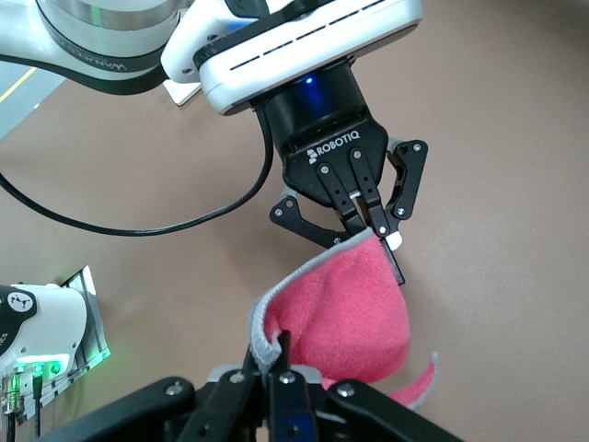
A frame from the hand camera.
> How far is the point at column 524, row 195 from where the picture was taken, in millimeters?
Roughly 455mm.
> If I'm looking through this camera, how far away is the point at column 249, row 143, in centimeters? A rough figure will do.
The point at column 249, row 143 sits about 66cm away.
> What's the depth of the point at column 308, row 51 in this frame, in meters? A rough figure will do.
The camera is 0.21m from the point at column 308, row 51.
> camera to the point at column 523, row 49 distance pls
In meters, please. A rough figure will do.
Estimated at 0.52m.
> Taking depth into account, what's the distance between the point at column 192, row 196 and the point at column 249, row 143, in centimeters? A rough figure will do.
Close to 15cm.
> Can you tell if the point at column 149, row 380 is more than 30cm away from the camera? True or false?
true
